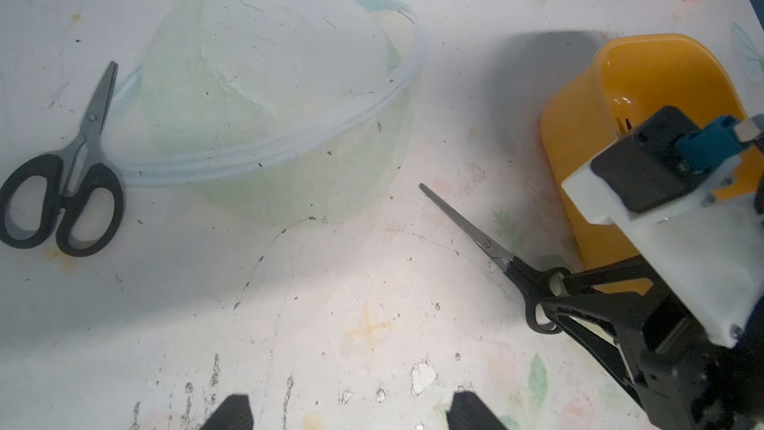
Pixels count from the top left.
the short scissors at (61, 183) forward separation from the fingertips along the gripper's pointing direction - 11.3 cm
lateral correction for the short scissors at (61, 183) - left
